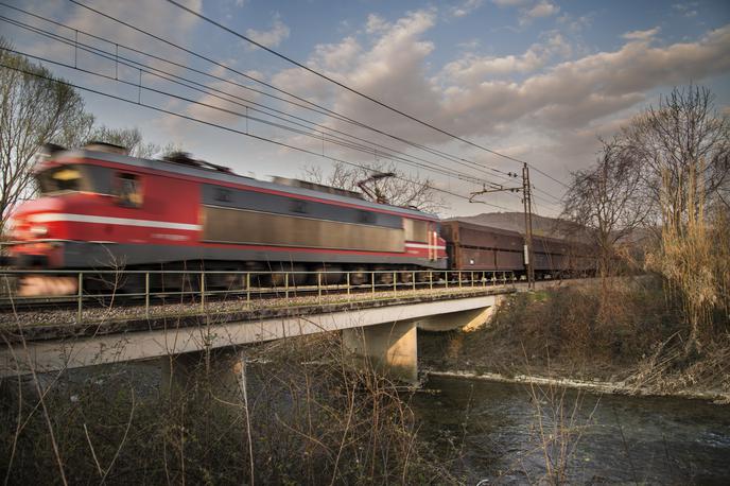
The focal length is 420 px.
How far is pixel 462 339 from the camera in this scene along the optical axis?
2128 cm

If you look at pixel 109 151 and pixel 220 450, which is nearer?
pixel 220 450

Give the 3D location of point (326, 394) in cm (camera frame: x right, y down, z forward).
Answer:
(-51, 199, 551)

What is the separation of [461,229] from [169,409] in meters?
18.2

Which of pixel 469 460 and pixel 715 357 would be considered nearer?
pixel 469 460

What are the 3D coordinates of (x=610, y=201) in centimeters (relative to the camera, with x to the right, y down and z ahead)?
(1241, -212, 2120)

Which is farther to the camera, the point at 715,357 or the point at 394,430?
the point at 715,357

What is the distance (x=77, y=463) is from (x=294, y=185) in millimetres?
10332

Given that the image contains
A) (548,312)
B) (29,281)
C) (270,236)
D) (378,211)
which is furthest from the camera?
(548,312)

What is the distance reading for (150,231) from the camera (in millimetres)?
9258

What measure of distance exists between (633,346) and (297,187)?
13.6 metres

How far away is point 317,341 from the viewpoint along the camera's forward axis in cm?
568

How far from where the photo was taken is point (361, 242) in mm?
15016

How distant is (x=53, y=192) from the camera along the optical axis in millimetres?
8680

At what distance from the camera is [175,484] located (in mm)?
3867

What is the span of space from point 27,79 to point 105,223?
14.4 m

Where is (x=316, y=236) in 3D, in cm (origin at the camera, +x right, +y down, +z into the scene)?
(-153, -22, 1331)

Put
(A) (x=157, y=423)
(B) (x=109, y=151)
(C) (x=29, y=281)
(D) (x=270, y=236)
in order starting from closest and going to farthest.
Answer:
(A) (x=157, y=423) < (C) (x=29, y=281) < (B) (x=109, y=151) < (D) (x=270, y=236)

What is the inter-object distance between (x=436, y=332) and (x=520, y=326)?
176 inches

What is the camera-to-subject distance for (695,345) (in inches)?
539

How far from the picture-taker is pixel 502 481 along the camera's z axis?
7.91 meters

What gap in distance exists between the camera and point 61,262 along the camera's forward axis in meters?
7.88

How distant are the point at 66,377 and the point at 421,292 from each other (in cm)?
1274
